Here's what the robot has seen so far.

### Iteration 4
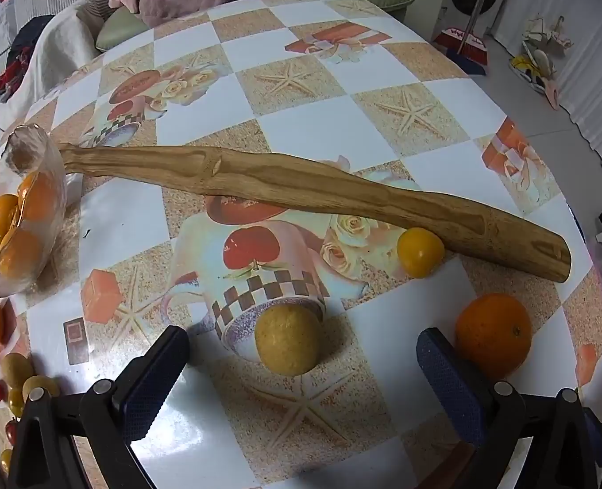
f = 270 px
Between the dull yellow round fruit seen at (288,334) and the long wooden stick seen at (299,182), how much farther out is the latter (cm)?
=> Just about 3.7cm.

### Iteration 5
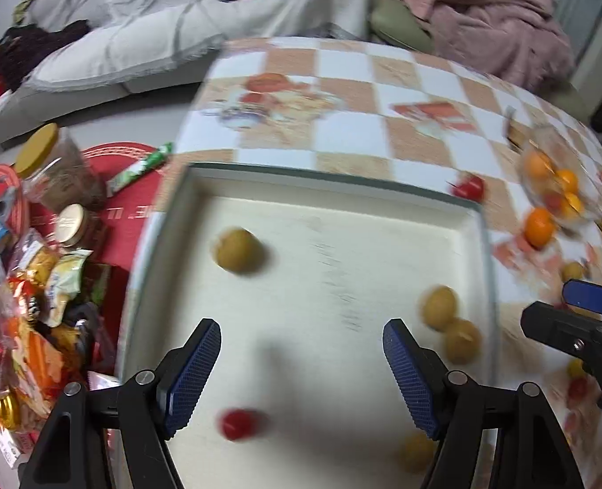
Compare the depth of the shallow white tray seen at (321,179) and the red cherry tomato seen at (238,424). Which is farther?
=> The shallow white tray is more distant.
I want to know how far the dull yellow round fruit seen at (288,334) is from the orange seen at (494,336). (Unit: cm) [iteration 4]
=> Around 8.0cm.
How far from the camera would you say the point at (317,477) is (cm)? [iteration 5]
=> It's roughly 11.7cm from the lens.

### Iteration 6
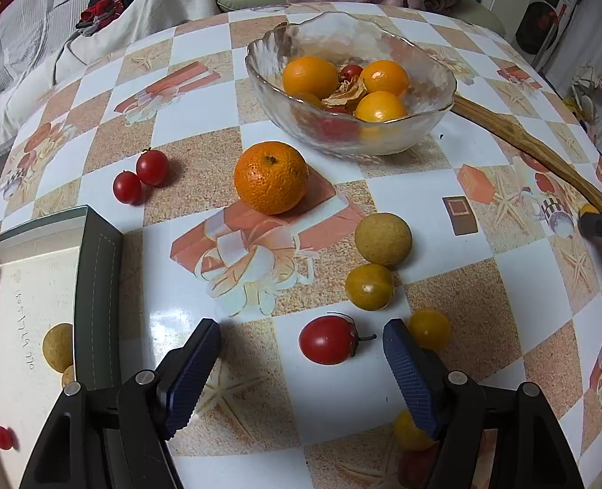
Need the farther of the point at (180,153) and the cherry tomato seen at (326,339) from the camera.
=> The point at (180,153).
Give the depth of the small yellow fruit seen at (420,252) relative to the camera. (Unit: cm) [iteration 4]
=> Depth: 10.7cm.

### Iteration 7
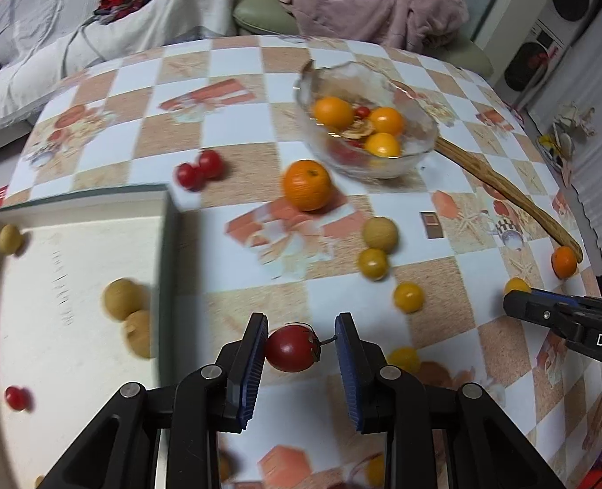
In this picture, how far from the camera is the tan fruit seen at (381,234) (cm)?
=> Around 17.8cm.
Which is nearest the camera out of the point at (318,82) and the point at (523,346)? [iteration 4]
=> The point at (523,346), I think.
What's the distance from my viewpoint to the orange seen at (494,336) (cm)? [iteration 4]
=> Close to 8.3cm.
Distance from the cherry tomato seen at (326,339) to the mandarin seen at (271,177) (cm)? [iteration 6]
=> Roughly 7.3cm.
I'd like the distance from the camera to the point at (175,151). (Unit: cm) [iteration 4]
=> Roughly 13.8cm.
